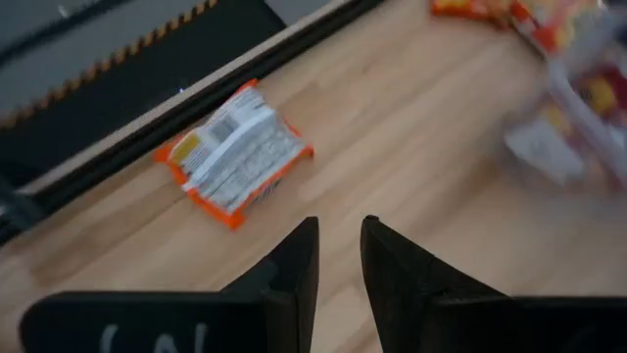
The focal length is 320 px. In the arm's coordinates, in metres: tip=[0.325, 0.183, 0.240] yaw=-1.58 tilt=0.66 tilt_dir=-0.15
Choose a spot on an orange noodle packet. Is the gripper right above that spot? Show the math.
Orange noodle packet: at (235, 152)
Going straight down, the gripper lands at: (300, 265)
Offset right in the image ~ -0.073 m
Offset up in the image ~ 0.111 m
Image right, in the arm's axes = (cos(yaw), sin(yaw)) = (cos(-1.58), sin(-1.58)) = (-0.009, -1.000)
Image up, in the arm's axes = (-sin(yaw), cos(yaw)) = (1.000, -0.009)
Move = offset right * image right + offset up * image up = -0.073 * (-0.009, -1.000) + 0.111 * (1.000, -0.009) = (0.112, 0.072) m
Goal = tip + move = (0.325, 0.183) + (0.112, 0.072) = (0.437, 0.255) m
Distance to move = sqrt(0.112**2 + 0.072**2) = 0.133 m
Lined up (within 0.02 m)? 0.133 >= 0.02, so no
